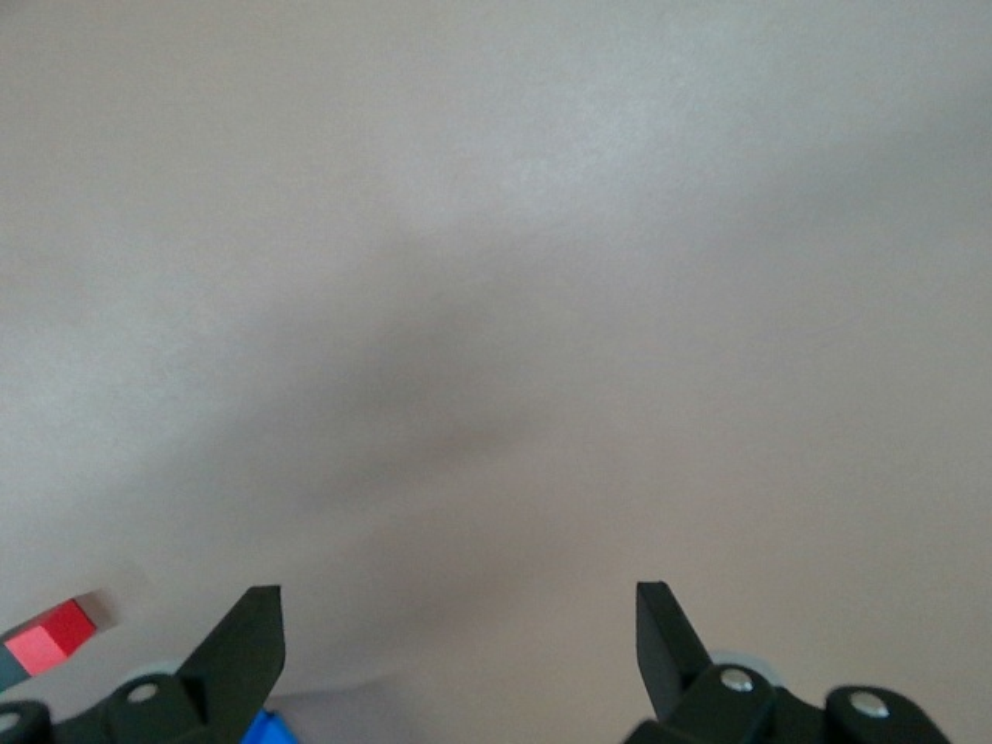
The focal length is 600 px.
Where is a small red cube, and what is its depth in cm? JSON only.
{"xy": [53, 636], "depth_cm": 46.9}
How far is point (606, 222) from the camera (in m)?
0.421
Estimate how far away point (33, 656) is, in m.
0.470
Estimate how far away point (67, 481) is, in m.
0.471
